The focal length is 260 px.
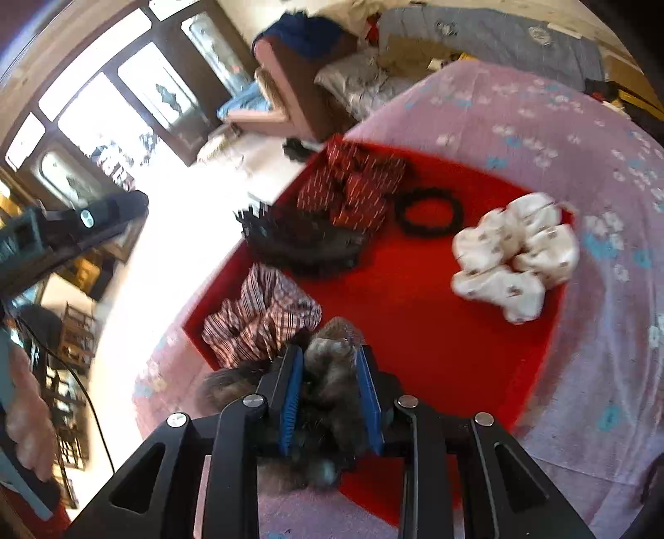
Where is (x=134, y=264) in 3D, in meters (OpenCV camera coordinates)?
(-1.957, -0.220, 2.035)

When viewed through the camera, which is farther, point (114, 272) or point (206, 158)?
point (114, 272)

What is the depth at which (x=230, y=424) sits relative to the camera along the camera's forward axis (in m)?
0.06

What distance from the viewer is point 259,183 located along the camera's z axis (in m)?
1.74

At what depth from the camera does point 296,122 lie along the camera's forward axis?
5.042 feet

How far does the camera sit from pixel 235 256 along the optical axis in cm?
20.2

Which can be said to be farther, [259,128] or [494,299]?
[259,128]

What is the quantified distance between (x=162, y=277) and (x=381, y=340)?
2024 mm

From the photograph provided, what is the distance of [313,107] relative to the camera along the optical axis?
1378 mm

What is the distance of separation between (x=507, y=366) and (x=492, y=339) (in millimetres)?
21

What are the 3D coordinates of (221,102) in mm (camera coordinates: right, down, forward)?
(-1364, -2353, 2429)

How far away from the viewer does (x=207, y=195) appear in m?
2.00

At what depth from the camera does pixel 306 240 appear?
17.9 cm

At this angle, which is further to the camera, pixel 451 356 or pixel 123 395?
pixel 123 395

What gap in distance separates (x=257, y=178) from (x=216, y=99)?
1.86 metres

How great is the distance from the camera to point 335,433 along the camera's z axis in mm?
99

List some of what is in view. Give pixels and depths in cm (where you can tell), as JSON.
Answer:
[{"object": "plaid scrunchie", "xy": [257, 319], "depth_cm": 16.5}, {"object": "white scrunchie", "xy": [515, 257], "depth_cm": 13.0}, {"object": "dotted red scrunchie", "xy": [357, 187], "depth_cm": 18.9}, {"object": "black hair tie", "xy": [428, 212]}, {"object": "grey furry scrunchie", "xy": [332, 353]}]

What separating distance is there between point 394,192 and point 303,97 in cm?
158.7
